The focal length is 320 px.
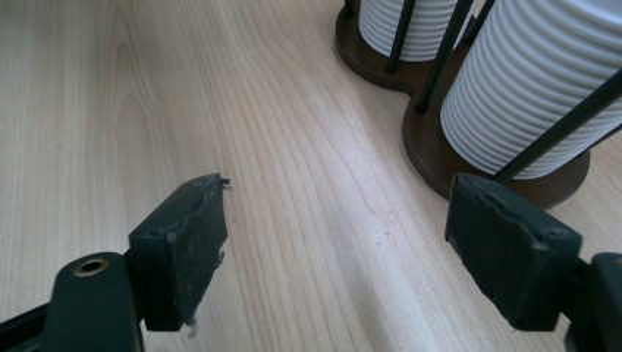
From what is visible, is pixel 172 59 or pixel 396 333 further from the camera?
pixel 172 59

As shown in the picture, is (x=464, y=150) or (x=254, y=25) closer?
(x=464, y=150)

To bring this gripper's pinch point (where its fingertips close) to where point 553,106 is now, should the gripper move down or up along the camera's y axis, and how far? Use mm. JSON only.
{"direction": "up", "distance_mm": 35}

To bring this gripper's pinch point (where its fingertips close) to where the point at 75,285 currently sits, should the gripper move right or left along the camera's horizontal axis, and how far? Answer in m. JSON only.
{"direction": "left", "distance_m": 0.053}

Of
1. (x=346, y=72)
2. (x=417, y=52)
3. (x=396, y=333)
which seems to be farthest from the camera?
(x=346, y=72)

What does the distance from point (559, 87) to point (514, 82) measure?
16 mm

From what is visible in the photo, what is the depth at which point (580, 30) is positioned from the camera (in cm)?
10.5

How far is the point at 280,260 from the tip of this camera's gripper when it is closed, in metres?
0.078

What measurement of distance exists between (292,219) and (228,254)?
0.134ft

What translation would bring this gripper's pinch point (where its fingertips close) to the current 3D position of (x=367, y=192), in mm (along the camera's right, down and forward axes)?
(25, 4, 79)

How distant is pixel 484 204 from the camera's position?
0.078 metres

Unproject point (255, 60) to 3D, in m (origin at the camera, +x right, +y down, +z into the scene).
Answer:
(-0.042, -0.088, 0.245)

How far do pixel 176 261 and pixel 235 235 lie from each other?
11.6 centimetres

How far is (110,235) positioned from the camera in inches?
7.26

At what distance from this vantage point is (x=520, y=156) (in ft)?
0.451

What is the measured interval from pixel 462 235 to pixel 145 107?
22.3 centimetres

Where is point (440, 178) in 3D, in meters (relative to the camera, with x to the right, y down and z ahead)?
(0.075, 0.001, 0.183)

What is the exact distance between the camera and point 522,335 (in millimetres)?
153

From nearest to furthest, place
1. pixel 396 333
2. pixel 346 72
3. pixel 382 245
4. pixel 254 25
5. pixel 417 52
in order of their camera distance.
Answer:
pixel 396 333 < pixel 382 245 < pixel 417 52 < pixel 346 72 < pixel 254 25

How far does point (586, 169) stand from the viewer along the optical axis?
0.181 m

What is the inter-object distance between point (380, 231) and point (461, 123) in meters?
0.075

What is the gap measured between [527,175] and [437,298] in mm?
83

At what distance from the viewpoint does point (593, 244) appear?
17.2cm

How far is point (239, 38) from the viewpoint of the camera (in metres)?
0.258

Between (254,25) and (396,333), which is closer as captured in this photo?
(396,333)

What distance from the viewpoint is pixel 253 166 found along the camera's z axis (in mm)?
202

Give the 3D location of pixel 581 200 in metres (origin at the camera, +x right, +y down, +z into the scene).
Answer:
(0.158, 0.014, 0.184)
